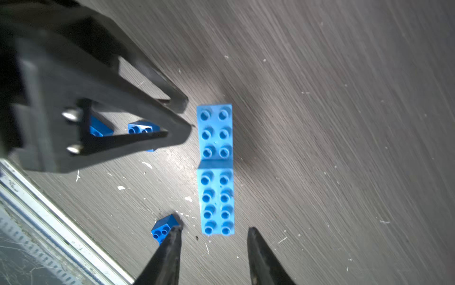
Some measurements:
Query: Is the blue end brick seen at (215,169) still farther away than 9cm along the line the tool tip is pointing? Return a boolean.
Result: False
